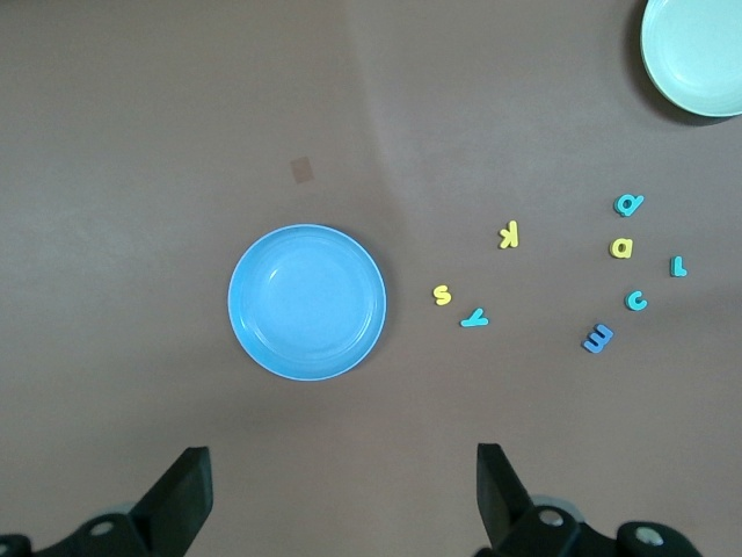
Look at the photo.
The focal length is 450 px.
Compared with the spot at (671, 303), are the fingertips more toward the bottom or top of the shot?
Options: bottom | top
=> bottom
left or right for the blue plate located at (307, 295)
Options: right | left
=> left
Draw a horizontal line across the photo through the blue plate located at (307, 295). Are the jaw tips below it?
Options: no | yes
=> yes
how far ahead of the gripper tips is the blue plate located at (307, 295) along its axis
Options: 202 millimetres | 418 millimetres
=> 418 millimetres
